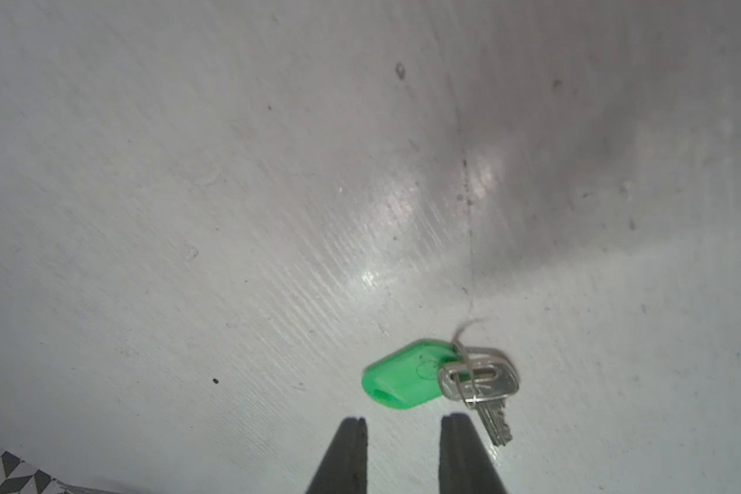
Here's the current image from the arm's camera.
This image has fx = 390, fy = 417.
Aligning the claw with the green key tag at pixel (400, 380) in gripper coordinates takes 0.2 inches right and 1.0 inches down.
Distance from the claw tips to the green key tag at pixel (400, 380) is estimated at 1.8 inches.
